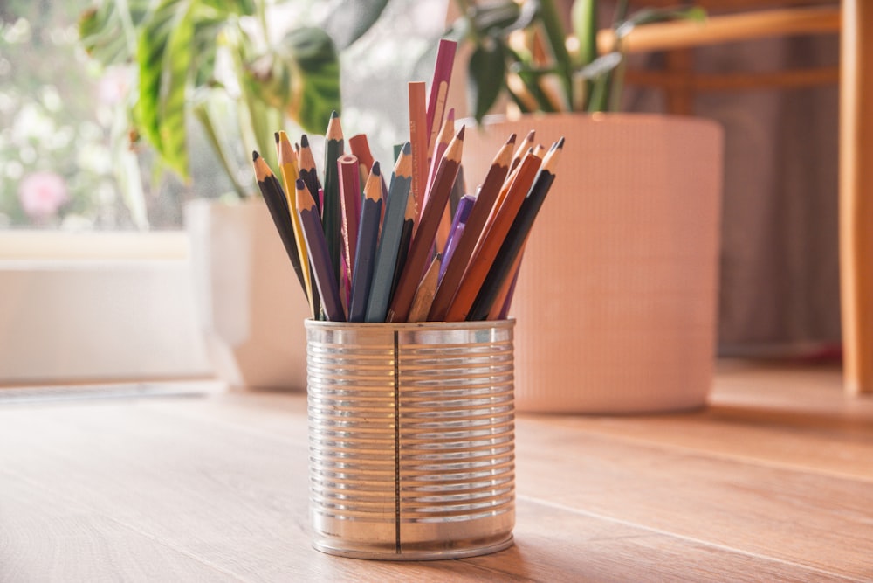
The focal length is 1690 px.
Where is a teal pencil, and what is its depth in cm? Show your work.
Location: (390, 236)
Edges: (374, 320), (408, 142)
Apparent span = sqrt((408 - 374)^2 + (320 - 142)^2) = 181 px
Physical span ≈ 6.9 cm
Depth = focal length * physical span / apparent span = 1690 * 6.9 / 181 = 64.4 cm
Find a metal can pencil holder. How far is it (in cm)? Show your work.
Location: (410, 439)
Edges: (407, 323), (415, 559)
Apparent span = sqrt((415 - 407)^2 + (559 - 323)^2) = 236 px
Physical span ≈ 9.2 cm
Depth = focal length * physical span / apparent span = 1690 * 9.2 / 236 = 65.9 cm
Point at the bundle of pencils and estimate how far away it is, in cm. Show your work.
Location: (407, 219)
Edges: (276, 227), (538, 211)
Apparent span = sqrt((538 - 276)^2 + (227 - 211)^2) = 262 px
Physical span ≈ 10.2 cm
Depth = focal length * physical span / apparent span = 1690 * 10.2 / 262 = 65.8 cm
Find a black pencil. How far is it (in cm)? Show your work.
Location: (516, 238)
Edges: (476, 318), (563, 138)
Apparent span = sqrt((563 - 476)^2 + (318 - 138)^2) = 200 px
Physical span ≈ 7.8 cm
Depth = focal length * physical span / apparent span = 1690 * 7.8 / 200 = 65.9 cm
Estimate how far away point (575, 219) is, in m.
1.175
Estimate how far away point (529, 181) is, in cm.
65.4
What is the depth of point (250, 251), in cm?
138.5
